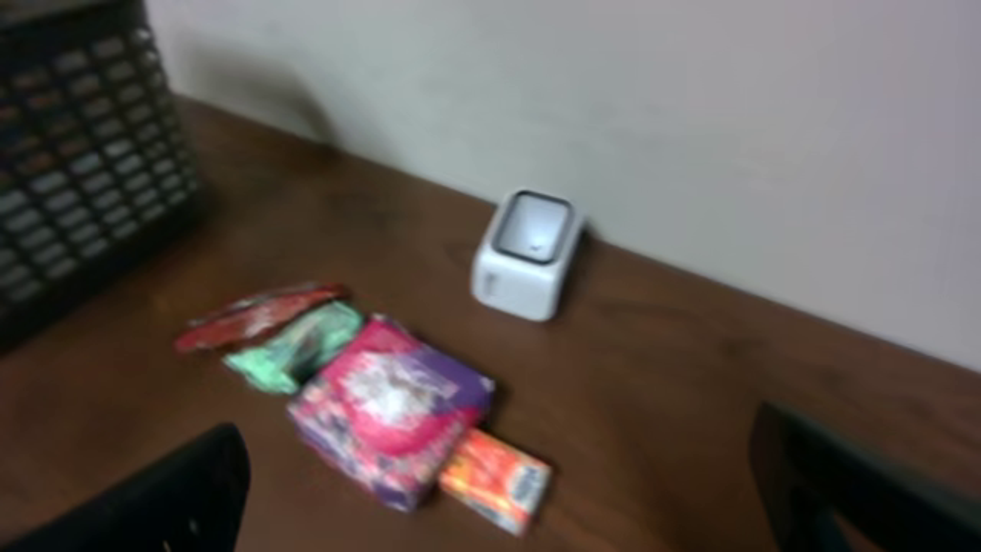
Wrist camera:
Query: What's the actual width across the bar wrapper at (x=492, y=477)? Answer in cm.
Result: 7.3 cm.
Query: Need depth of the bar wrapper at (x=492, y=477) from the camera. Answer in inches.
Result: 15.0 in.
